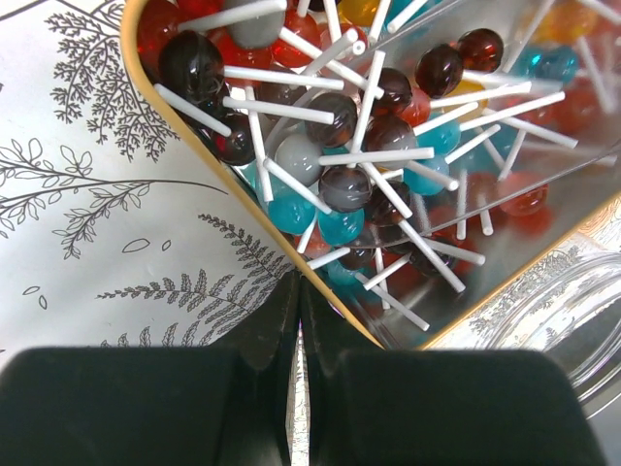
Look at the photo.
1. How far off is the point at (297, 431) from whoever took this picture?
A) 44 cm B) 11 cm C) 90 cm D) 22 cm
B
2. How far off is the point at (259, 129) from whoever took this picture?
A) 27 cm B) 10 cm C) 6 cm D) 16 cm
B
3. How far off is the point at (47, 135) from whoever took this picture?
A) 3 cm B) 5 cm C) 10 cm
C
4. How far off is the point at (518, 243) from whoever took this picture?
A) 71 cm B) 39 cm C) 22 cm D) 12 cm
D
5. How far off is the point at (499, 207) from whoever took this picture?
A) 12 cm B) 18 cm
A
